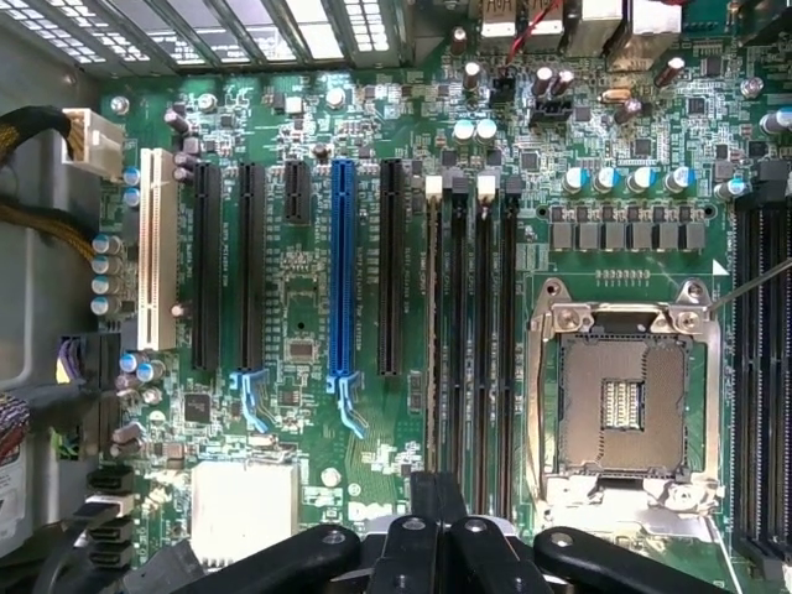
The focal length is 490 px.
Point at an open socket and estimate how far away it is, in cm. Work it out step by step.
Position in the image: (625, 401)
Endpoints: (623, 303), (623, 529)
Size in pixels = 529 - 303 = 226 px
Actual size ≈ 9.0 cm
Depth = focal length × actual size / size in pixels = 490 × 9.0 / 226 = 19.5 cm
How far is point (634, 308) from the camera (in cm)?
19.7
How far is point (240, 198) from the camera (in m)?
0.20
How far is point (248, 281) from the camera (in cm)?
20.9
